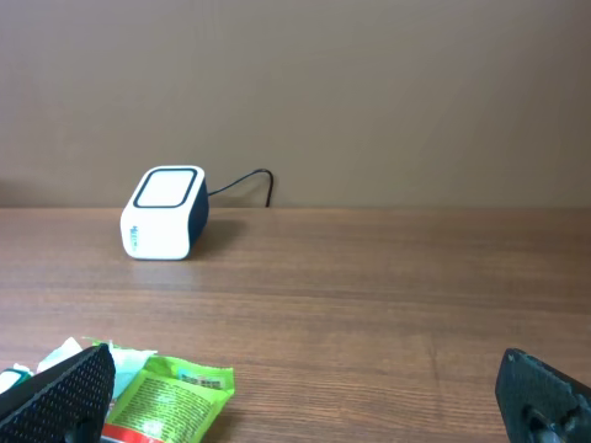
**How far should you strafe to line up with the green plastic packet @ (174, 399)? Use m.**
left: 0.088 meters

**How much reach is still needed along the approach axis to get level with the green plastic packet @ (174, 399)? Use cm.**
about 11.9 centimeters

